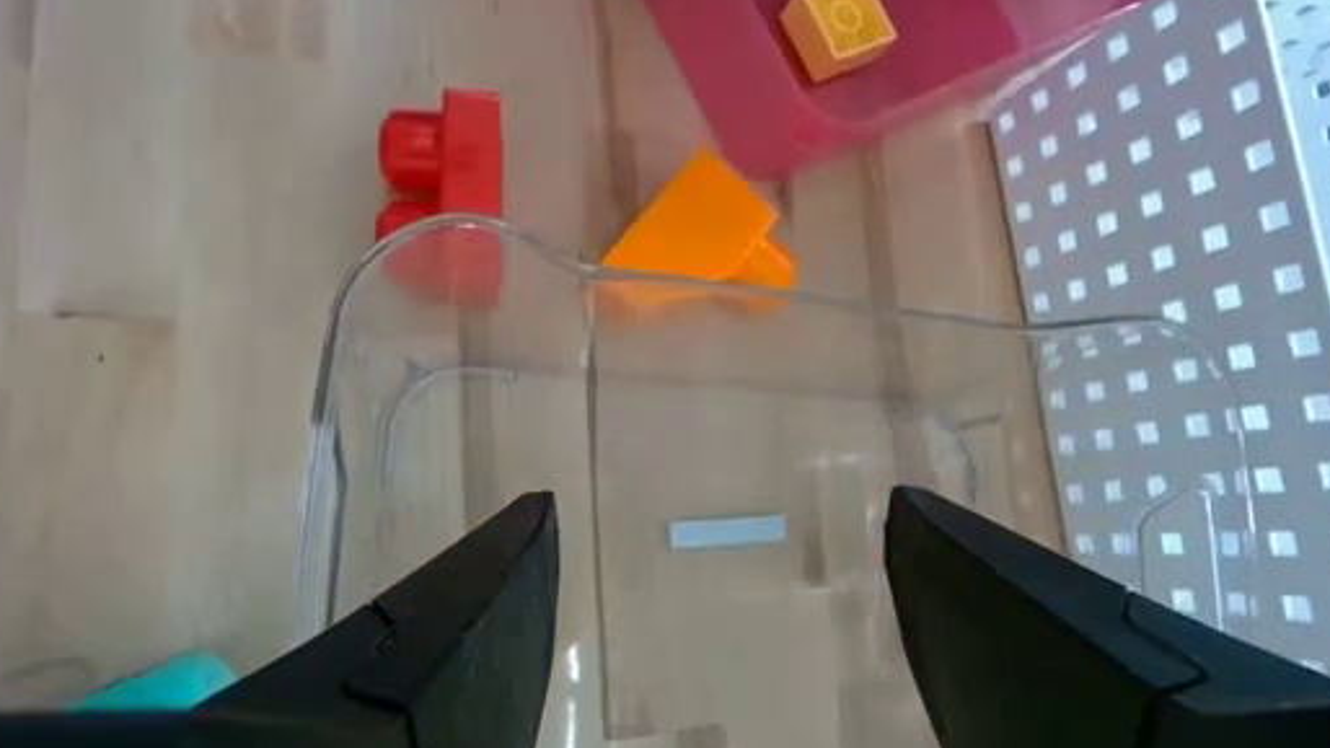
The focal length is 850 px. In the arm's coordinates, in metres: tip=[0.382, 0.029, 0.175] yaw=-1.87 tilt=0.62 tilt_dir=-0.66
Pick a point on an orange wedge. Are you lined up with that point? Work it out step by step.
Orange wedge: pixel (699, 226)
Spot straight below the gripper: (556, 565)
Offset right in the image ≈ 0.042 m
Offset up in the image ≈ 0.115 m
Image right, in the arm's axes = (cos(yaw), sin(yaw)) = (cos(-1.87), sin(-1.87)) = (-0.295, -0.956)
Image up, in the arm's axes = (-sin(yaw), cos(yaw)) = (0.956, -0.295)
Move = offset right × image right + offset up × image up = 0.042 × (-0.295, -0.956) + 0.115 × (0.956, -0.295) = (0.098, -0.074) m
Goal = tip + move = (0.382, 0.029) + (0.098, -0.074) = (0.480, -0.045) m
Length of the move = √(0.098² + (-0.074)²) = 0.123 m
Lined up (within 0.02 m)? 0.123 ≥ 0.02, so no
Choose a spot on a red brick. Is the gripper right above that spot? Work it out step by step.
Red brick: pixel (438, 164)
Spot straight below the gripper: (556, 565)
Offset right in the image ≈ -0.047 m
Offset up in the image ≈ 0.124 m
Image right, in the arm's axes = (cos(yaw), sin(yaw)) = (cos(-1.87), sin(-1.87)) = (-0.295, -0.956)
Image up, in the arm's axes = (-sin(yaw), cos(yaw)) = (0.956, -0.295)
Move = offset right × image right + offset up × image up = -0.047 × (-0.295, -0.956) + 0.124 × (0.956, -0.295) = (0.132, 0.008) m
Goal = tip + move = (0.382, 0.029) + (0.132, 0.008) = (0.514, 0.037) m
Length of the move = √(0.132² + 0.008²) = 0.132 m
Lined up (within 0.02 m)? 0.132 ≥ 0.02, so no
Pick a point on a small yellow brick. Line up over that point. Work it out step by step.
Small yellow brick: pixel (837, 22)
Spot straight below the gripper: (556, 565)
Offset right in the image ≈ 0.100 m
Offset up in the image ≈ 0.209 m
Image right, in the arm's axes = (cos(yaw), sin(yaw)) = (cos(-1.87), sin(-1.87)) = (-0.295, -0.956)
Image up, in the arm's axes = (-sin(yaw), cos(yaw)) = (0.956, -0.295)
Move = offset right × image right + offset up × image up = 0.100 × (-0.295, -0.956) + 0.209 × (0.956, -0.295) = (0.170, -0.157) m
Goal = tip + move = (0.382, 0.029) + (0.170, -0.157) = (0.552, -0.128) m
Length of the move = √(0.170² + (-0.157)²) = 0.231 m
Lined up to begin with (within 0.02 m)? 0.231 ≥ 0.02, so no
